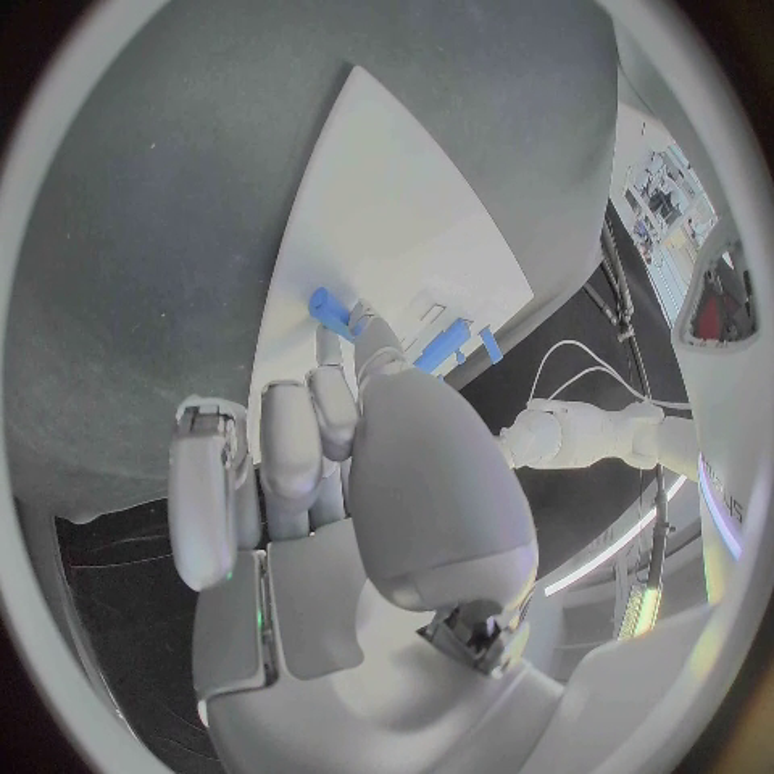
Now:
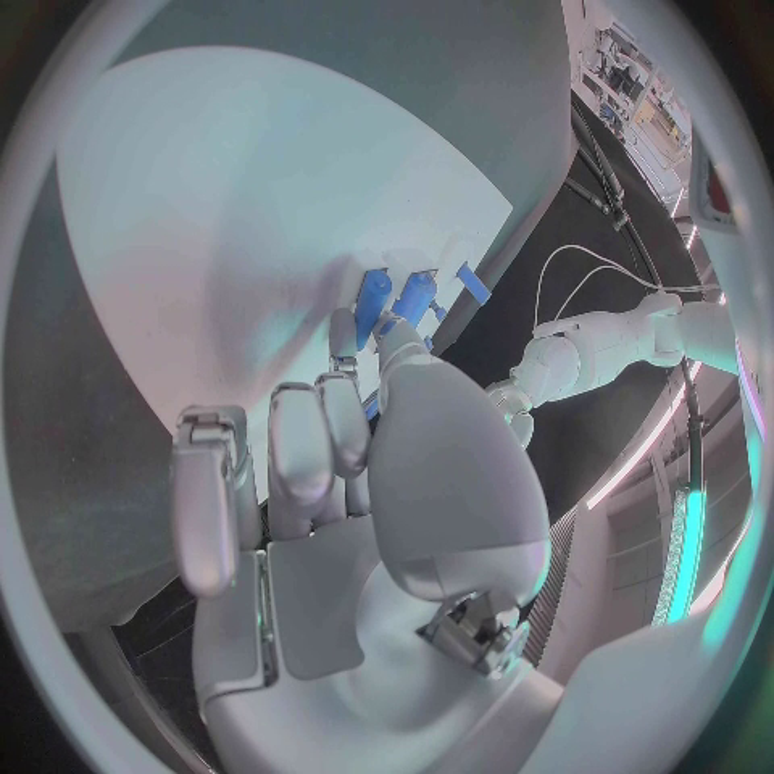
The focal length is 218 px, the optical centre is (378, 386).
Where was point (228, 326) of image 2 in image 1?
[350, 291]
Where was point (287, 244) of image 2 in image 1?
[407, 262]
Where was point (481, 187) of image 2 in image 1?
[515, 274]
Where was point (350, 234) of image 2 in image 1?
[436, 274]
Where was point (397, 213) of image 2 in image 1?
[463, 273]
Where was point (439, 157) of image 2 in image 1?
[498, 248]
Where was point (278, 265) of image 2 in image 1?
[396, 271]
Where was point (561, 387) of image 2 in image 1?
[542, 456]
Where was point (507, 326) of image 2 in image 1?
[504, 395]
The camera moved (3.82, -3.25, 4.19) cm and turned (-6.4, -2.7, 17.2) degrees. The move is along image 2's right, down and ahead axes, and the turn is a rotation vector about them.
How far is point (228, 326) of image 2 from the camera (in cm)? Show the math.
Same point in image 1: (350, 291)
Lens distortion: too large to triangulate
Depth ≈ 7.8 cm
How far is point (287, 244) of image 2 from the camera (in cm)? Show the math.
Same point in image 1: (407, 262)
Lens distortion: too large to triangulate
Depth ≈ 7.5 cm
